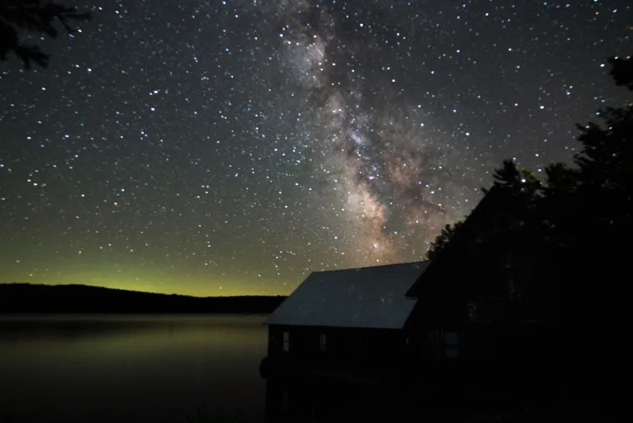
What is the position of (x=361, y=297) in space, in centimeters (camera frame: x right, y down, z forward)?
(290, 551, 3026)

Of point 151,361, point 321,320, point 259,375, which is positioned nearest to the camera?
point 321,320

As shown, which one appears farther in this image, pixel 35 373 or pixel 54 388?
pixel 35 373

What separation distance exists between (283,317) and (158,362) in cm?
3298

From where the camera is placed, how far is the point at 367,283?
3202 centimetres

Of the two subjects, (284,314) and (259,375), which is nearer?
(284,314)

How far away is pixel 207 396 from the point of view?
34093mm

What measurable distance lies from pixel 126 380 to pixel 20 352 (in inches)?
1555

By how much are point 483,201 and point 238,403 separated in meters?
19.9

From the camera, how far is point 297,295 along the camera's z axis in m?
36.3

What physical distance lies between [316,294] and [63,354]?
173 feet

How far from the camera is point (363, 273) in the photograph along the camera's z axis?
34.5 m

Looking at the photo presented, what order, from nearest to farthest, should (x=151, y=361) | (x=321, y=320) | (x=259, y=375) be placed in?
(x=321, y=320) → (x=259, y=375) → (x=151, y=361)

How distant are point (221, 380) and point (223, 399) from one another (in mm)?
10643

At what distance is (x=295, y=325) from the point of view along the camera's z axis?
32.0m

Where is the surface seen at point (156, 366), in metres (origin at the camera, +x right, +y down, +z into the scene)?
(-18.41, 17.90, 54.59)

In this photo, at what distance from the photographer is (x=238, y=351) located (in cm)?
7621

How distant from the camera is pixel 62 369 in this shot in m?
51.3

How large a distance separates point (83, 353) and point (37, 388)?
35500 mm

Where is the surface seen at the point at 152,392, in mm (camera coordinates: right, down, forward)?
(-12667, 13991, 36630)

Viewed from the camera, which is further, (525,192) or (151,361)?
(151,361)

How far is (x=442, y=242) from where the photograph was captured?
65.9 meters

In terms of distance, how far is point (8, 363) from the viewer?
5694 centimetres
